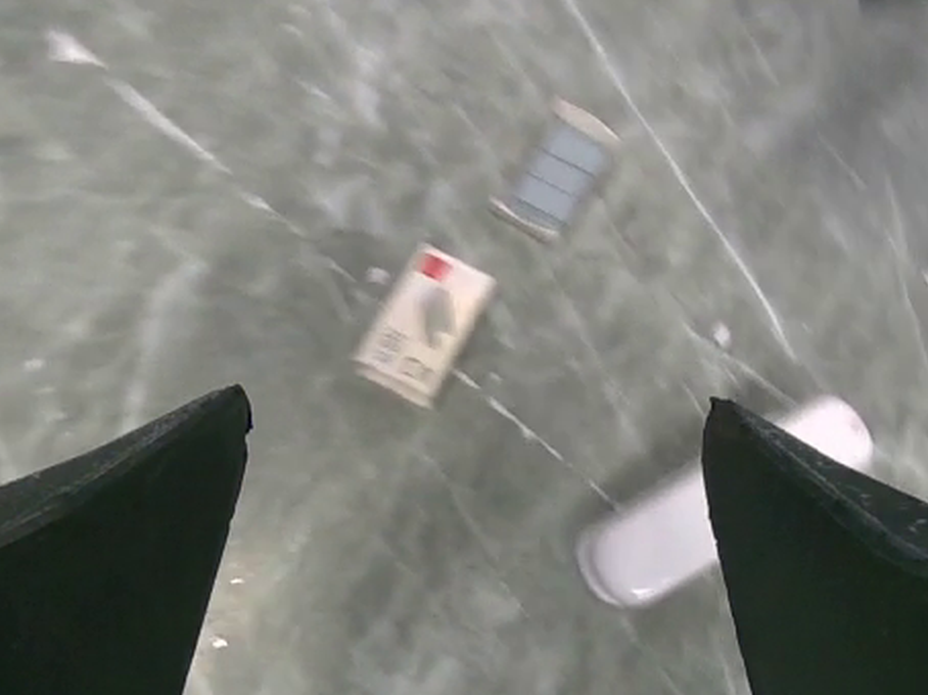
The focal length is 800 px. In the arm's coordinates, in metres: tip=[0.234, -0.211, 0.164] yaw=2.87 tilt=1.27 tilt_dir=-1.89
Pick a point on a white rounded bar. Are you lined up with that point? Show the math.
White rounded bar: pixel (644, 550)
Going straight down, the gripper lands at: (431, 523)
Offset right in the picture ≈ 0.078 m
Offset up in the picture ≈ -0.008 m
Picture right, in the arm's axes = (cos(yaw), sin(yaw)) = (cos(2.87), sin(2.87)) = (-0.963, 0.268)
Picture up, in the arm's axes = (-sin(yaw), cos(yaw)) = (-0.268, -0.963)
Move = offset right * picture right + offset up * picture up = 0.078 * (-0.963, 0.268) + (-0.008) * (-0.268, -0.963) = (-0.073, 0.029) m
New position = tip + move = (0.234, -0.211) + (-0.073, 0.029) = (0.161, -0.182) m
Length of the move = sqrt((-0.073)^2 + 0.029^2) = 0.079 m
Lined up (within 0.02 m)? 0.079 >= 0.02, so no
